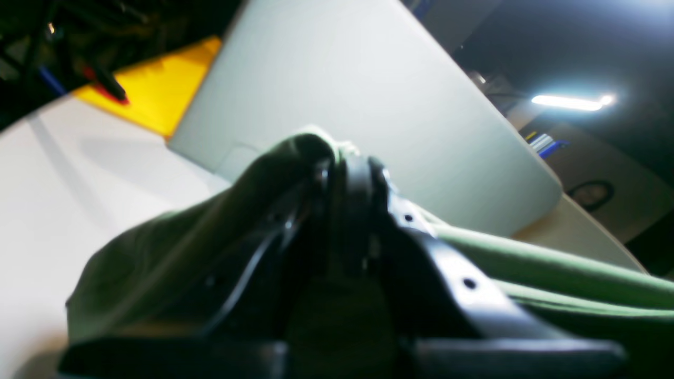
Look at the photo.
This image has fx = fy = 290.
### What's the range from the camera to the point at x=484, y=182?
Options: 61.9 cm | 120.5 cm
61.9 cm

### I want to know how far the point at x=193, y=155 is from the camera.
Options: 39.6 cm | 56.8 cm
56.8 cm

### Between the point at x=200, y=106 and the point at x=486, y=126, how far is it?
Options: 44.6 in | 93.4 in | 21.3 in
21.3 in

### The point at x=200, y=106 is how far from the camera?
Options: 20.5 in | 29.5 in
20.5 in

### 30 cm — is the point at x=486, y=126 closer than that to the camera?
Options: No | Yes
No

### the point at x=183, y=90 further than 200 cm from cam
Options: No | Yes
No

